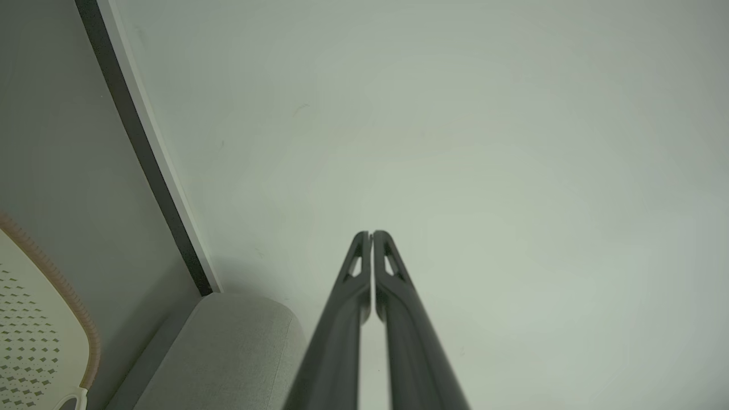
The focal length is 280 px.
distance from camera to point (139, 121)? about 22.0 in
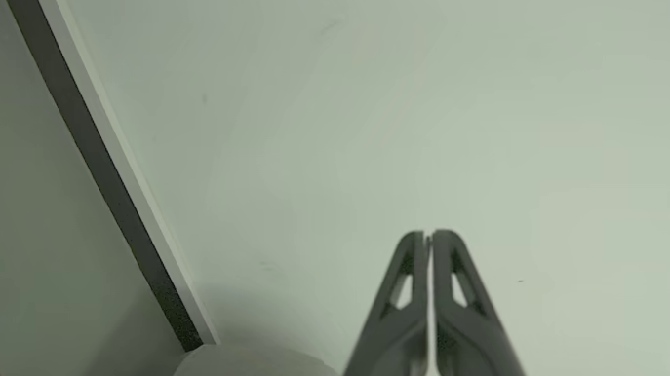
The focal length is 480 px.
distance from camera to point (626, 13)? about 19.5 in
